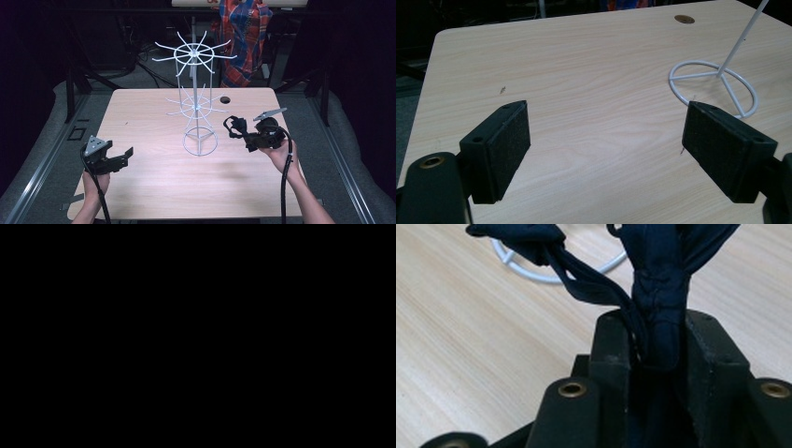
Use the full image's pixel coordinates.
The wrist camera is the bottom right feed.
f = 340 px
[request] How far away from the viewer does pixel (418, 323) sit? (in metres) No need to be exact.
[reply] 0.28 metres
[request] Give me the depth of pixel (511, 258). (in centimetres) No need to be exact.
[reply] 27 centimetres
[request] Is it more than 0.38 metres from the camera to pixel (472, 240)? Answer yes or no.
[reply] No
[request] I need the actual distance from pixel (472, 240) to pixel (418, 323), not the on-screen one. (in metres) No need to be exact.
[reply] 0.08 metres
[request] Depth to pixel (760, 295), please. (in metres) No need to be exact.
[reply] 0.24 metres
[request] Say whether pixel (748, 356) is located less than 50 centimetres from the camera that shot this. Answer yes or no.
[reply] Yes
